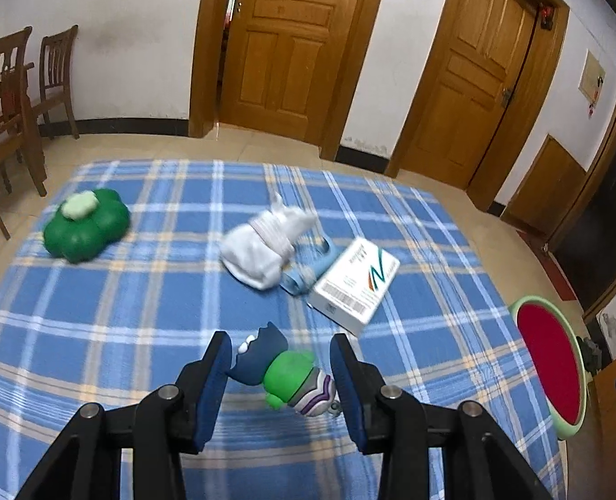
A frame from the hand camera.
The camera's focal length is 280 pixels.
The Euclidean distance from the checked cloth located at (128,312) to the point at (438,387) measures 0.25m.
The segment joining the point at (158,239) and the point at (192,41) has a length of 1.66m.
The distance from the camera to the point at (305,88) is 1.65m.
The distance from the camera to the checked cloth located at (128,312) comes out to 0.17m.
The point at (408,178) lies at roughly 1.91m from the camera.
